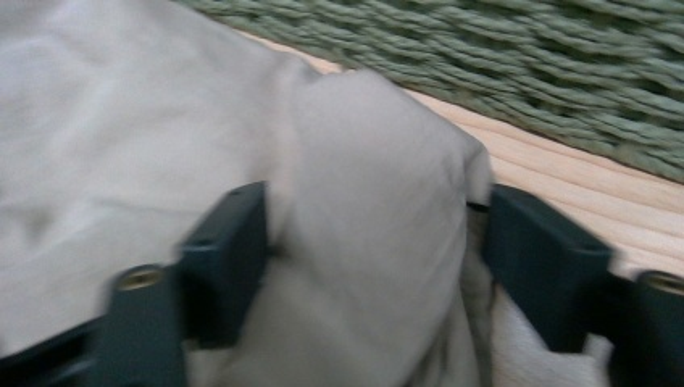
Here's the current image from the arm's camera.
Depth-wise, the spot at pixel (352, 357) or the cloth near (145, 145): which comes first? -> the spot at pixel (352, 357)
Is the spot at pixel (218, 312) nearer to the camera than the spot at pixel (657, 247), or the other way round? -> the spot at pixel (218, 312)
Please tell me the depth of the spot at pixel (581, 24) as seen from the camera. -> 3.6 in
